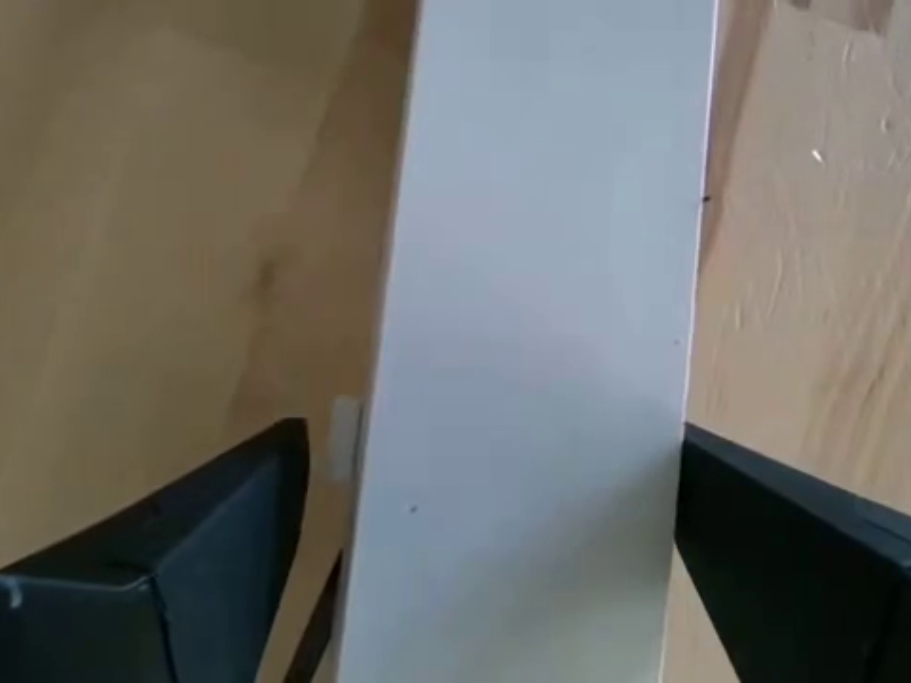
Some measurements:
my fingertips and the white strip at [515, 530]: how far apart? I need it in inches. Looks like 1.0in.
